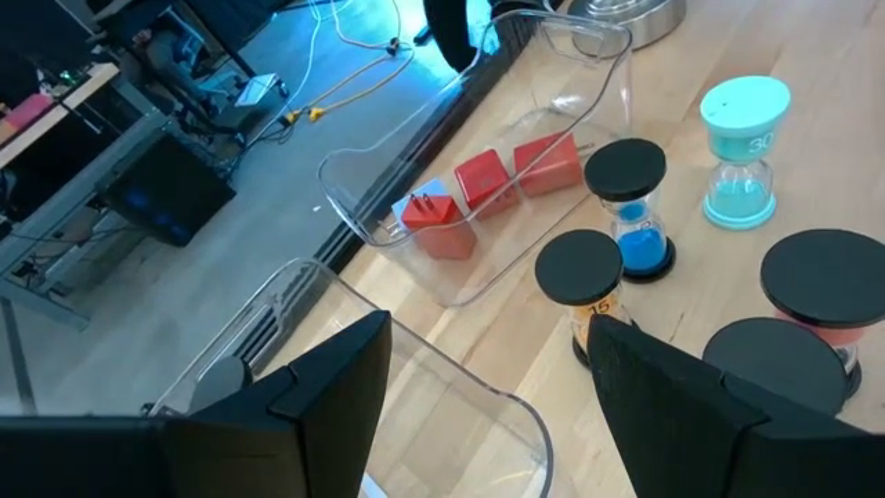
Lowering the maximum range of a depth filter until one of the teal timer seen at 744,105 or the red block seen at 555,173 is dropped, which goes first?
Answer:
The red block
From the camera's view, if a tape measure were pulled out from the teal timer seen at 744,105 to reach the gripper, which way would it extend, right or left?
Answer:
Left
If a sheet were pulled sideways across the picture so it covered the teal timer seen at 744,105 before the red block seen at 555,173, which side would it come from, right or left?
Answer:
Right
